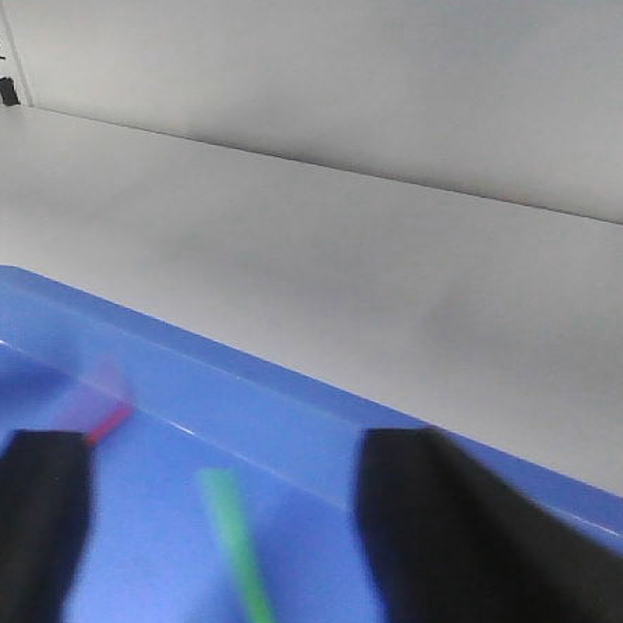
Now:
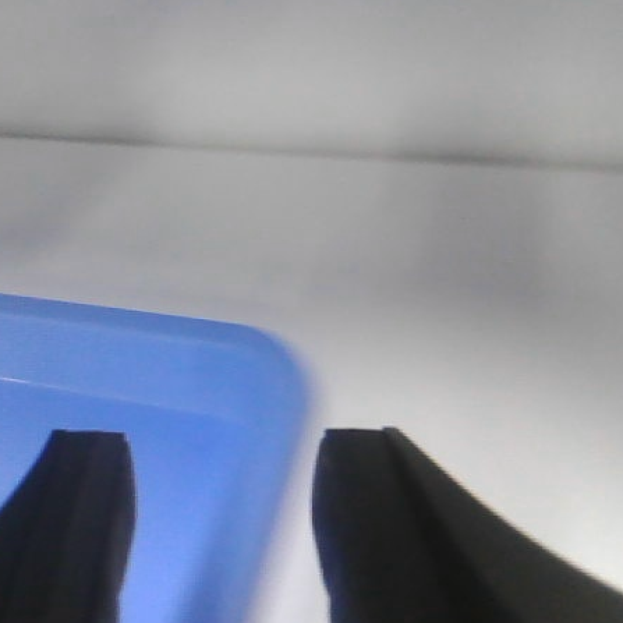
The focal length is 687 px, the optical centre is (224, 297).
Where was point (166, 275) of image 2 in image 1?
[464, 374]
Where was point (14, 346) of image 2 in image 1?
[283, 440]
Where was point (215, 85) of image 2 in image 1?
[546, 137]
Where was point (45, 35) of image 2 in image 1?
[346, 59]
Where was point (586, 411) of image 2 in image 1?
out of view
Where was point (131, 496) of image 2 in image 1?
on the gripper
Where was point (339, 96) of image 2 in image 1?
out of view
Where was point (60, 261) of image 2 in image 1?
[331, 326]
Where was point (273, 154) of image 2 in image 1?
[606, 229]
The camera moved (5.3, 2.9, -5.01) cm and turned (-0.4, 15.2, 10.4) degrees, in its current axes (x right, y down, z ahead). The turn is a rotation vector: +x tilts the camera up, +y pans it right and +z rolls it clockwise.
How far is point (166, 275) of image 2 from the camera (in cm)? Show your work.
Match in image 1: (464, 374)
Lens distortion: small
Corrected for the turn = (464, 374) rotated by (0.4, -15.2, -10.4) degrees = (282, 339)
Parallax in x = 282 - 166 = 116 px
Pixels from centre = 282 - 224 = 58 px
Depth = (focal length × move right - pixels from centre × move ahead) / parallax = (687 × 5.3 - 58 × (-5.01)) / 116 = (3641.1 - (-290.58)) / 116 = 3931.68 / 116 = 33.9 cm
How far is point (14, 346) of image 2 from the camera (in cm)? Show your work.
Match in image 1: (283, 440)
Lens distortion: small
Corrected for the turn = (283, 440) rotated by (0.4, -15.2, -10.4) degrees = (125, 440)
Parallax in x = 125 - 14 = 111 px
Pixels from centre = 125 - 224 = -99 px
Depth = (focal length × move right - pixels from centre × move ahead) / parallax = (687 × 5.3 - (-99) × (-5.01)) / 111 = (3641.1 - 495.99) / 111 = 3145.11 / 111 = 28.3 cm
